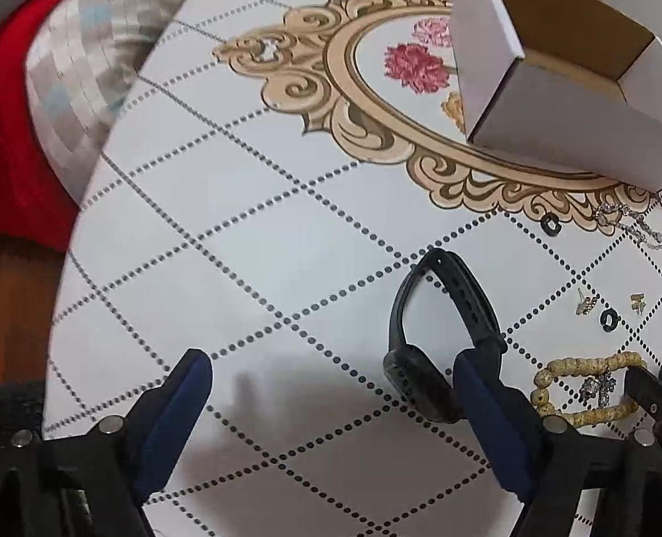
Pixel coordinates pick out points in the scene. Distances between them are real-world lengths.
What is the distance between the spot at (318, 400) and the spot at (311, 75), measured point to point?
0.182m
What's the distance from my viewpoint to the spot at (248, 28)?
Roughly 0.202m.
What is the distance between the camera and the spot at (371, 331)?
0.157m.
